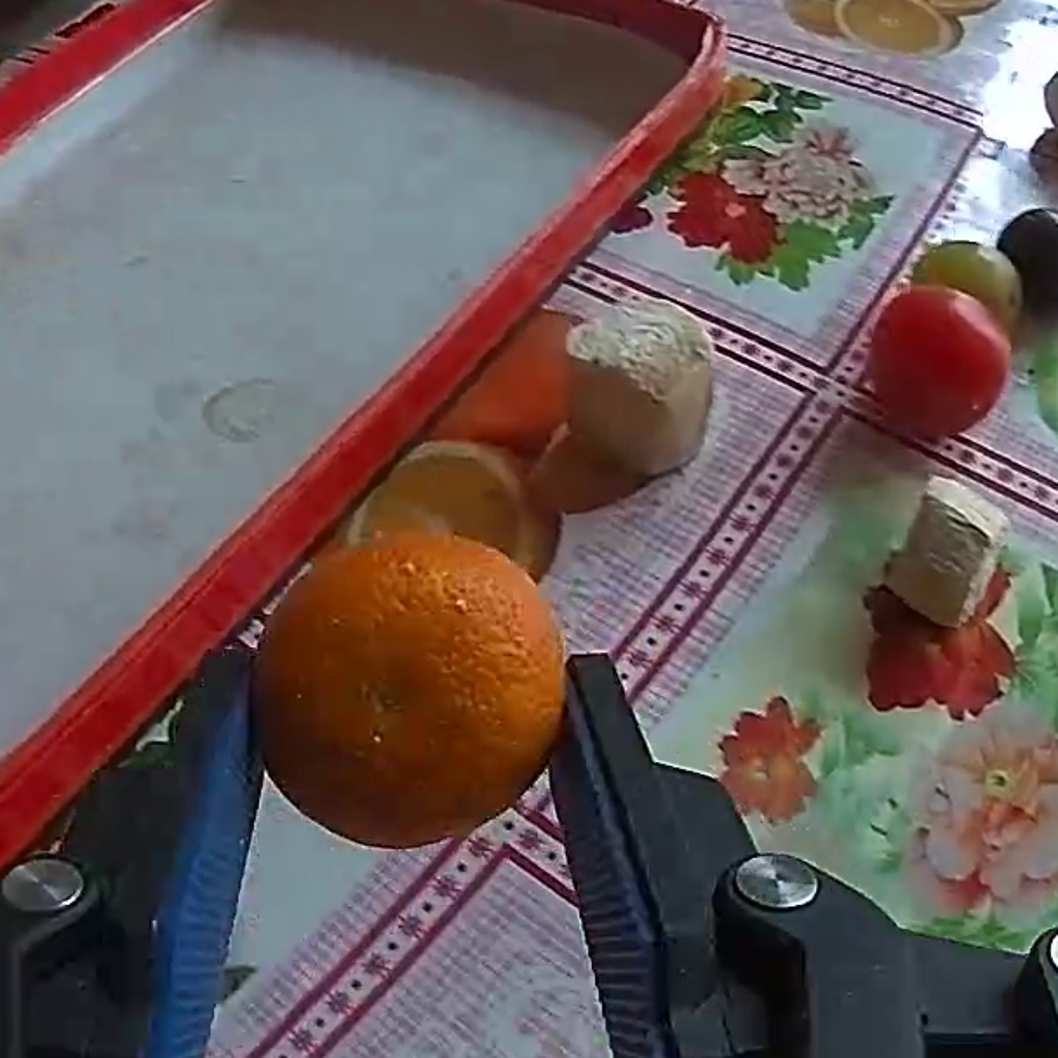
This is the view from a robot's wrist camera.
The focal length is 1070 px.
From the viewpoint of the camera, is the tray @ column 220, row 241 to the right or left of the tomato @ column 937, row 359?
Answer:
left
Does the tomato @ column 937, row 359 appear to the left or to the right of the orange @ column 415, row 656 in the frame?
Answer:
right
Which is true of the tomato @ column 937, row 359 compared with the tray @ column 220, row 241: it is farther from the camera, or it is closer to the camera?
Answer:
closer
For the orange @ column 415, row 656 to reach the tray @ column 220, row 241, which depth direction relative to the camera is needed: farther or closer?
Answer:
farther
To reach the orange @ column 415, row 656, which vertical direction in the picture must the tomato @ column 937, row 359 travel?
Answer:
down
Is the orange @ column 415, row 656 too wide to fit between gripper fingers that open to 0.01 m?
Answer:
yes
